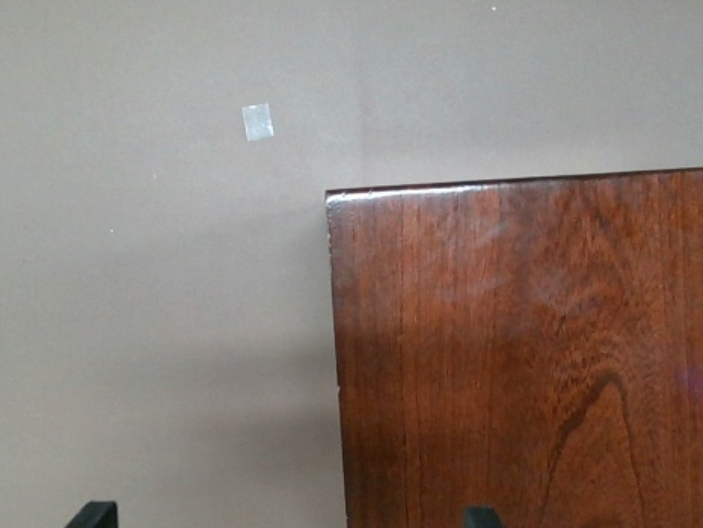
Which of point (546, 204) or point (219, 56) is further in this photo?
point (219, 56)

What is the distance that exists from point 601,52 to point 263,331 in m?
0.390

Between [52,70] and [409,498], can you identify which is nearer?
[409,498]

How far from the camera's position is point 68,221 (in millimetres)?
526

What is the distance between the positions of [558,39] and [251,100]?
27.5 centimetres

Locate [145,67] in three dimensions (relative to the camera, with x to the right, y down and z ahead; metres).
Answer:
(-0.182, -0.173, 0.518)

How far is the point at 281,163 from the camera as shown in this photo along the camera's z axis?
0.528 meters

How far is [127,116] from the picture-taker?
52.1 cm

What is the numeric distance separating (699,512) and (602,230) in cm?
18.1

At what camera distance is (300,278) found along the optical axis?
53.6 cm

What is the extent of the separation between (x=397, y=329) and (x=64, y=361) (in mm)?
365

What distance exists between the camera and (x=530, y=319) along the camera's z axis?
33.3 centimetres

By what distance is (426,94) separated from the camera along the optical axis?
0.527 metres

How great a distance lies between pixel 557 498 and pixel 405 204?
0.643ft

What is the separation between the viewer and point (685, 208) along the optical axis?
331 millimetres

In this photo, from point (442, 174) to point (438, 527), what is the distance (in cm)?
30.6

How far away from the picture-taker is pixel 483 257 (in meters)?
0.329

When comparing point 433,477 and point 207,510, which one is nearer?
point 433,477

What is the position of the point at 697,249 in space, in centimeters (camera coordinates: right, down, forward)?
(19.3, -0.8, 33.3)

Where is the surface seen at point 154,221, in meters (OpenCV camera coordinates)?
(-0.179, -0.039, 0.528)

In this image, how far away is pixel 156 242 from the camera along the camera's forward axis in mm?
530
